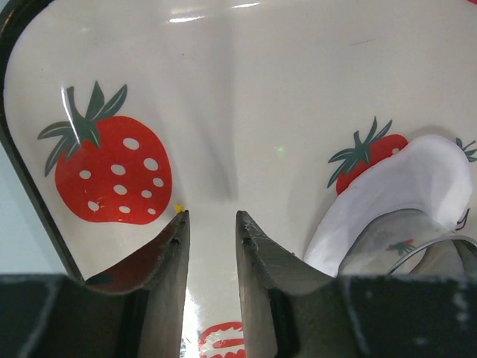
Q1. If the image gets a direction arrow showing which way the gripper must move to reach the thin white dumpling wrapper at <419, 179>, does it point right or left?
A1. right

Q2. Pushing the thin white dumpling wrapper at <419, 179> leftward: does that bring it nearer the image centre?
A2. yes

